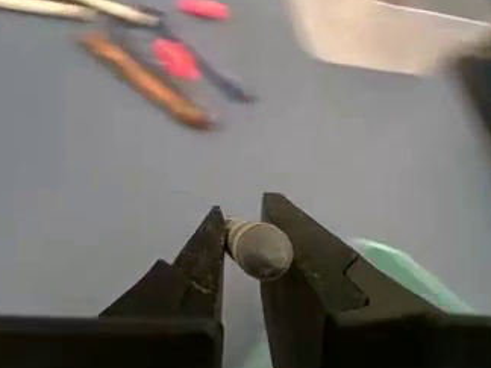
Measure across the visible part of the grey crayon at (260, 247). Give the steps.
Actual size ≈ 1.0 cm
Edge pixels: (260, 221), (260, 280)
Size in the image = 280 - 221 = 59 px
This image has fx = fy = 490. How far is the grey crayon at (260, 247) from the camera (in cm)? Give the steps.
Depth = focal length · actual size / size in the image = 490 · 1.0 / 59 = 8.3 cm
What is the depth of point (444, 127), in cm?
36.0
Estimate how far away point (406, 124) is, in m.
0.349
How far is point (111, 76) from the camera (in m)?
0.294
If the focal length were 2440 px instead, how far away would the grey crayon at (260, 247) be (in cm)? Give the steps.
Depth = focal length · actual size / size in the image = 2440 · 1.0 / 59 = 41.4 cm
